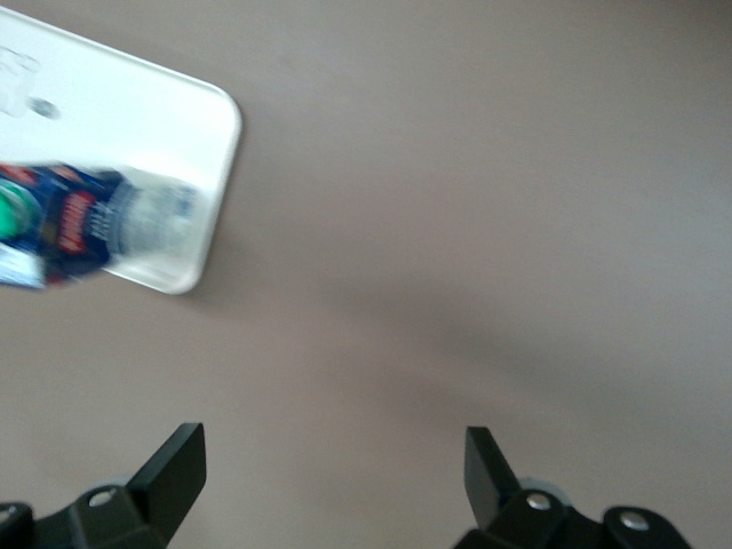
what is distance of the spot at pixel (x=152, y=262) to the camera
Tell me briefly.
=> Maybe 47.3 cm.
What's the camera's distance to the spot at pixel (x=400, y=263)? Tell me briefly.
=> I'd say 45.9 cm.
Taking depth into account, what's the distance between the spot at pixel (x=548, y=455) and the spot at pixel (x=591, y=523)? Tell me briefly.
=> Looks like 43.9 cm.
